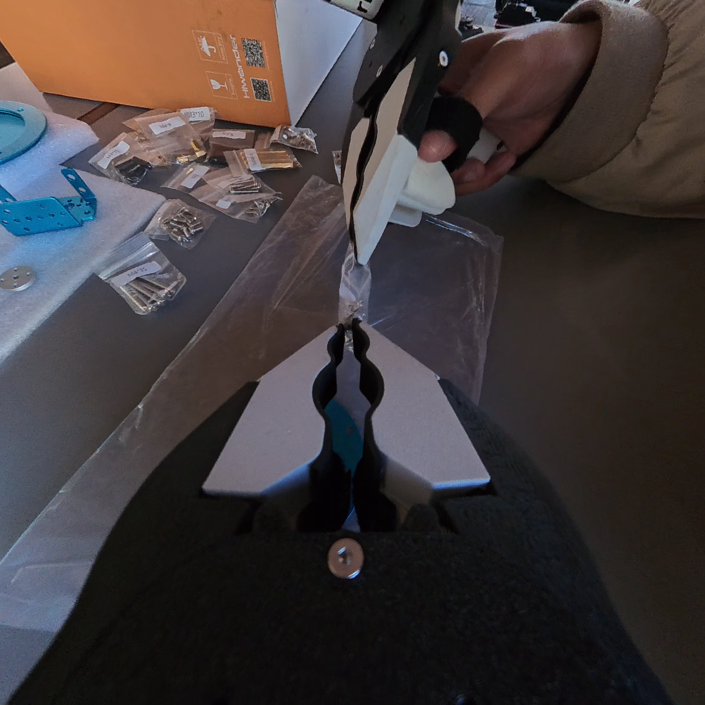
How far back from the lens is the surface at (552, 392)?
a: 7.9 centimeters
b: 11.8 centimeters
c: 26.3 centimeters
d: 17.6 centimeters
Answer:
d: 17.6 centimeters
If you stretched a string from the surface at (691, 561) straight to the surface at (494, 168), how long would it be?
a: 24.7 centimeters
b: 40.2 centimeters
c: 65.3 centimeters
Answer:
a: 24.7 centimeters
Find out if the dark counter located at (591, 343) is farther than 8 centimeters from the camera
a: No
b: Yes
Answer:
b: Yes
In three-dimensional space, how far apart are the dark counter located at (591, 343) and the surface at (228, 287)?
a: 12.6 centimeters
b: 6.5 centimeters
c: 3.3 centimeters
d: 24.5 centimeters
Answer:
d: 24.5 centimeters
